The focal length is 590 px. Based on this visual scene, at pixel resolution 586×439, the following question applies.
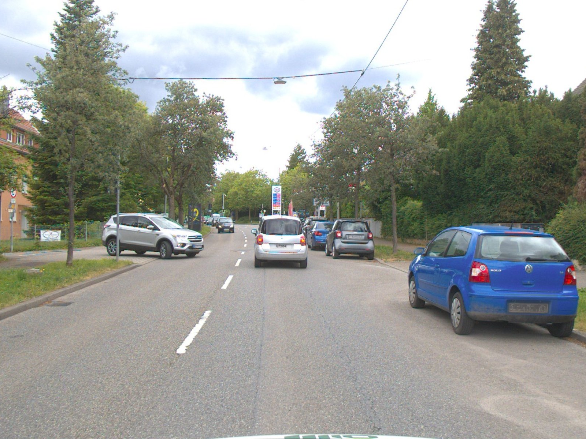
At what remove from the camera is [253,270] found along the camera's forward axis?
1708 cm

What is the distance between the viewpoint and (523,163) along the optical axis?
22.3 metres

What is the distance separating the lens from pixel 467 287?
26.3ft

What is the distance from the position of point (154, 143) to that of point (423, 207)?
21.2 metres

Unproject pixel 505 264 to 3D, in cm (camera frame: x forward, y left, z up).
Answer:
(778, -281, -56)

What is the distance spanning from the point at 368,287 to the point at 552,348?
6189 mm

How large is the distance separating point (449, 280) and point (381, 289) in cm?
420

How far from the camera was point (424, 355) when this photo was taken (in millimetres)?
6734

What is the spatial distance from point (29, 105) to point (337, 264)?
1154cm

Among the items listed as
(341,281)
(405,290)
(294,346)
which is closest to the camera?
(294,346)

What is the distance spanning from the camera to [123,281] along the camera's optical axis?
49.5 feet

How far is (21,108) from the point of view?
64.0ft

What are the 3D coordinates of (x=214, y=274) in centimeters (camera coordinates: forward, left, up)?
(1605, 214, -142)

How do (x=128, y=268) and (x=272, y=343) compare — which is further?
(x=128, y=268)

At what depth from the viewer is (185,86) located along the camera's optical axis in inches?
1571

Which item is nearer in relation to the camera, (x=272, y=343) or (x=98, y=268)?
(x=272, y=343)

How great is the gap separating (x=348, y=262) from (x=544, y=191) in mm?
8624

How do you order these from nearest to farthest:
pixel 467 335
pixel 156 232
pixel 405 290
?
pixel 467 335, pixel 405 290, pixel 156 232

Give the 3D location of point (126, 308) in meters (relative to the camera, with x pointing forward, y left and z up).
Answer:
(10.31, 2.88, -1.48)

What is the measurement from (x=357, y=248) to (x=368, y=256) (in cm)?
146

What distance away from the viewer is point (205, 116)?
40076 mm

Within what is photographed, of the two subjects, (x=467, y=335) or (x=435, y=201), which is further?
(x=435, y=201)

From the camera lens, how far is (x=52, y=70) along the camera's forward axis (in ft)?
55.6
